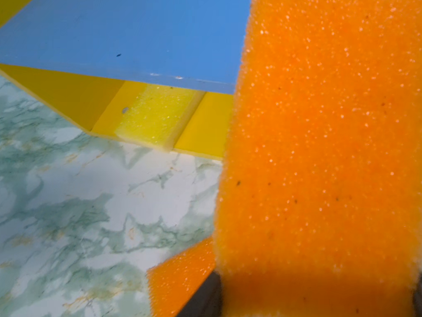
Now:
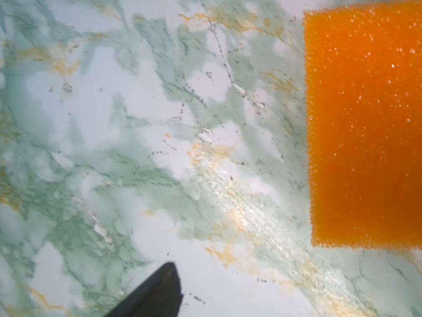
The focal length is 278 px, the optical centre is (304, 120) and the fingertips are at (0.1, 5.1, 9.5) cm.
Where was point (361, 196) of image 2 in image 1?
out of view
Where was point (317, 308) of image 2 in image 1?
out of view
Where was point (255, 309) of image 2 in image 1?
out of view
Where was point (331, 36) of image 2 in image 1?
[164, 278]
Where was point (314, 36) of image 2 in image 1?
[154, 282]
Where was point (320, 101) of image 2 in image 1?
out of view
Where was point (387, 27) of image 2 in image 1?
[194, 259]
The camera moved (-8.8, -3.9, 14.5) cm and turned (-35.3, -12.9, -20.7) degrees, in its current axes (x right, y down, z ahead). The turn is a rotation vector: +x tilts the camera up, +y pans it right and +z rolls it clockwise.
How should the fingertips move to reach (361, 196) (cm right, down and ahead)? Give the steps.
Same point in image 1: out of view, so can't triangulate
Depth: about 14.3 cm
Right of the camera: about 2.9 cm
Down from the camera: about 3.6 cm
Offset = (right, down, depth) - fingertips = (2.9, 3.6, 14.3) - (0.1, 5.1, 9.5) = (2.8, -1.5, 4.8) cm
Between the fingers? no
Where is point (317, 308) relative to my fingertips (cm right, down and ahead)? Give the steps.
Same point in image 1: out of view, so can't triangulate
Depth: about 16.4 cm
Right of the camera: about 0.7 cm
Down from the camera: about 10.4 cm
Offset = (right, down, depth) - fingertips = (0.7, 10.4, 16.4) - (0.1, 5.1, 9.5) = (0.6, 5.3, 6.9) cm
Between the fingers? no
